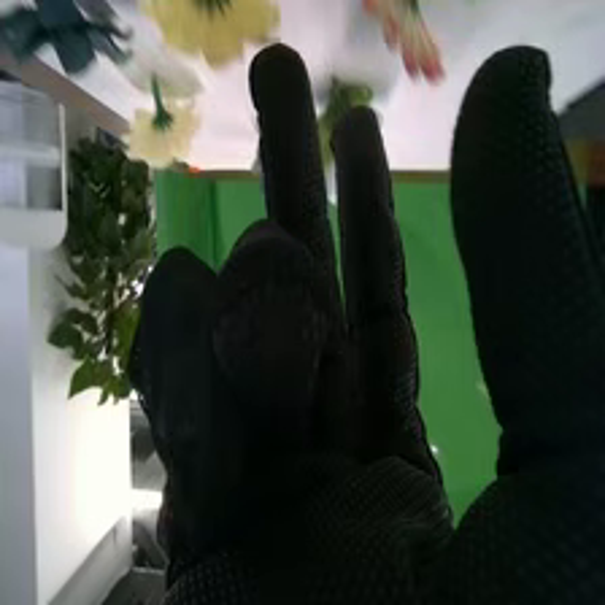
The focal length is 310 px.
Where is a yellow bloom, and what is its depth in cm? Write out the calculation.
Position in the image: (155, 139)
Endpoints: (128, 135), (193, 135)
Apparent size = 193 - 128 = 65 px
Physical size: about 3.7 cm
Distance = focal length * physical size / apparent size = 310 * 3.7 / 65 = 17.6 cm
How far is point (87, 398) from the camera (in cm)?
269.3
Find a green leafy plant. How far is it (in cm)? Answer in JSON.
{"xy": [109, 241], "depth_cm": 255.4}
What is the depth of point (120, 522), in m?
3.025
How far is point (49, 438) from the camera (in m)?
2.388
